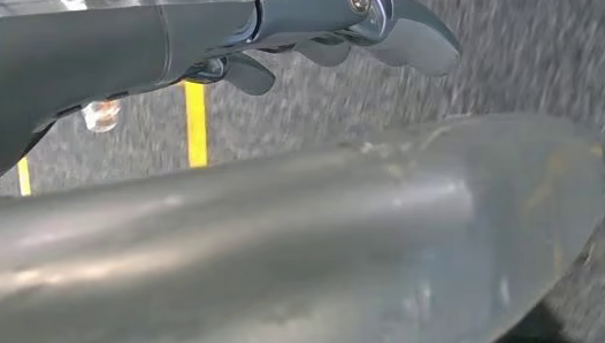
Tell me the distance between the surface at (563, 54) and the surface at (284, 67). In inches, please. No need to be exact.
Answer: roughly 13 inches
From the camera, how far is the surface at (600, 36), in inches? No need to be exact.
Answer: roughly 18 inches
Depth order question: does the surface at (577, 320) come after the surface at (284, 67) going away from the camera?
Answer: no
If I'm looking through this camera, how far away is the surface at (526, 84), in inches? No need to be exact.
Answer: roughly 19 inches
dist the surface at (577, 320) to the surface at (526, 84), in inches? No need to be exact.
Answer: roughly 10 inches
Not the pixel distance, the real one: how far is the surface at (234, 144) from the surface at (184, 94), in inches? No need to be exact.
Answer: roughly 4 inches
Depth reading at the surface at (234, 144), in inches? No need to be exact.
Answer: roughly 28 inches
Camera distance of the surface at (184, 94), in inches? No need to be exact.
Answer: roughly 29 inches
